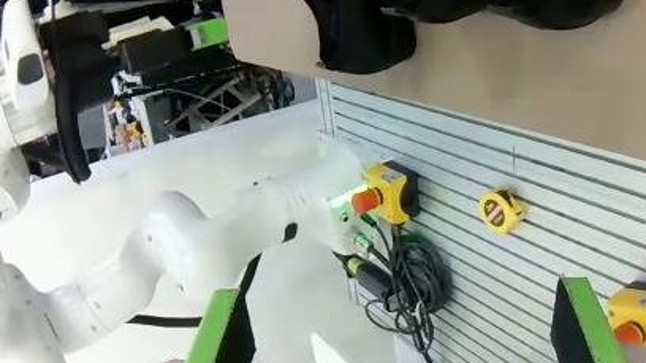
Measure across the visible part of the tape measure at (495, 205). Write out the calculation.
Physical size: about 6.2 cm
Endpoints: (484, 194), (515, 226)
Apparent size = sqrt((515 - 484)^2 + (226 - 194)^2) = 45 px
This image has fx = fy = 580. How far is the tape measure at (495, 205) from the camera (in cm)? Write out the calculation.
Distance from the camera = focal length * physical size / apparent size = 580 * 6.2 / 45 = 79.9 cm
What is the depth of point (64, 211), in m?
1.68
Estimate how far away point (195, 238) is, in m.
0.88
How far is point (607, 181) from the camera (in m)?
0.62
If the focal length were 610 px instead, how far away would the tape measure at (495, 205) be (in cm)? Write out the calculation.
Distance from the camera = focal length * physical size / apparent size = 610 * 6.2 / 45 = 84.0 cm
